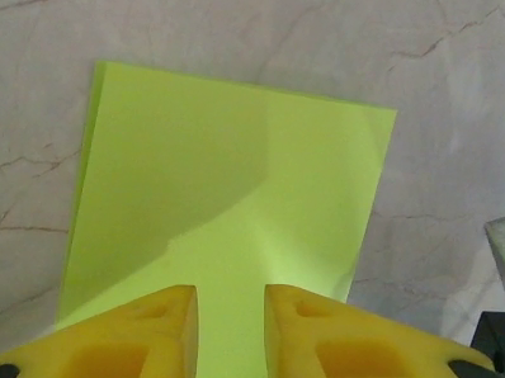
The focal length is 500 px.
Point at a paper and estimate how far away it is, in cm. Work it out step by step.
Pixel: (229, 188)
Opposite edges: (196, 376), (246, 85)
Apparent size = √((246 − 196)² + (376 − 85)²) = 295 px
Actual size ≈ 7.4 cm
Depth = focal length × actual size / apparent size = 500 × 7.4 / 295 = 12.5 cm
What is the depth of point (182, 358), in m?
0.069
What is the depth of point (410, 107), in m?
0.161
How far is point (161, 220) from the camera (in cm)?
10.7
